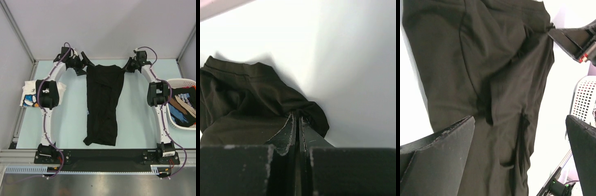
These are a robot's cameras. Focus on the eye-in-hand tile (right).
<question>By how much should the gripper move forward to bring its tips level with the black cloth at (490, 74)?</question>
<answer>8.9 cm</answer>
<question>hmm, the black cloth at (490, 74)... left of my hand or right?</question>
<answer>left</answer>
